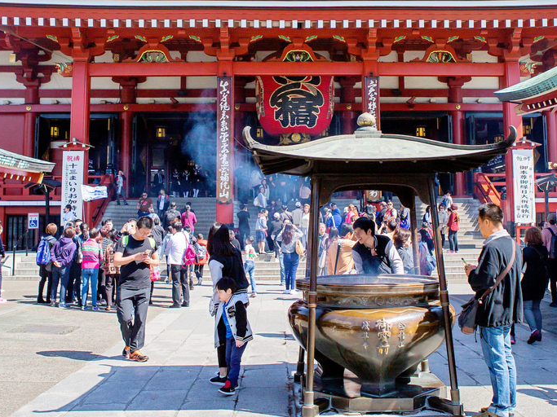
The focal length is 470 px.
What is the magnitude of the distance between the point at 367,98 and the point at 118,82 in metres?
9.21

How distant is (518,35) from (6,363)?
13.4m

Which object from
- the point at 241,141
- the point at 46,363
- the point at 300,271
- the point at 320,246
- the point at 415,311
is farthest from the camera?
the point at 241,141

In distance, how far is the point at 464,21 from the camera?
12.1 m

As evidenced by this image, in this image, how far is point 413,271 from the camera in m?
4.86

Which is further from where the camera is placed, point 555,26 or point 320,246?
point 555,26

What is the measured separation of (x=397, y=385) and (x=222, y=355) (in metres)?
1.57

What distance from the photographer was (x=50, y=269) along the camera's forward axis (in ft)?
28.5

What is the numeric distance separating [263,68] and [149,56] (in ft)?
10.6

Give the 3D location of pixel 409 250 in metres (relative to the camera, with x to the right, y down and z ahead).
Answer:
(1.78, 0.57, 6.28)

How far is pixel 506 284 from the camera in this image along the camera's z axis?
3418mm

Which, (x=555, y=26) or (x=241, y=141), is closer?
(x=555, y=26)

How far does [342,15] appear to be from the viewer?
12.0m

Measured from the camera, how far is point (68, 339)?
6.29 meters

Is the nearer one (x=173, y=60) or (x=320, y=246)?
(x=320, y=246)

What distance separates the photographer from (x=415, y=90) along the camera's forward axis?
53.6 ft

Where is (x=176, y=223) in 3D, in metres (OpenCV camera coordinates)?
(-1.90, 0.28, 8.77)

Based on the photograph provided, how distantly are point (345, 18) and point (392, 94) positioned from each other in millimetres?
4980

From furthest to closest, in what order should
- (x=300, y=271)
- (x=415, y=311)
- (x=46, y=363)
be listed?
(x=300, y=271), (x=46, y=363), (x=415, y=311)

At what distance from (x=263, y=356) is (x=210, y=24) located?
958 centimetres

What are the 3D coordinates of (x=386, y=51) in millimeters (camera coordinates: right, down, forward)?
(2981, -4345, 12853)

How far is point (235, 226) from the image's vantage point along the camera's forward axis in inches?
567

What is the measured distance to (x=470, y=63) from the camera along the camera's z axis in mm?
12897
